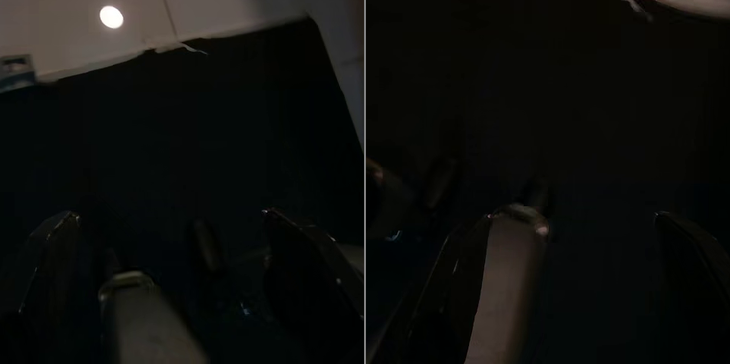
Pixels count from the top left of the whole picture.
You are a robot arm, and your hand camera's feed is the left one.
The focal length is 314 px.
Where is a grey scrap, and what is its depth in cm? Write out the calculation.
Position in the image: (9, 71)
Opposite edges: (6, 56), (13, 89)
Size in the image = √((13 - 6)² + (89 - 56)²) = 34 px
Actual size ≈ 6.9 cm
Depth = focal length × actual size / size in the image = 314 × 6.9 / 34 = 63.7 cm
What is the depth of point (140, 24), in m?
0.74
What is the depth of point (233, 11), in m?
0.81
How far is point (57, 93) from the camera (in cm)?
67.4
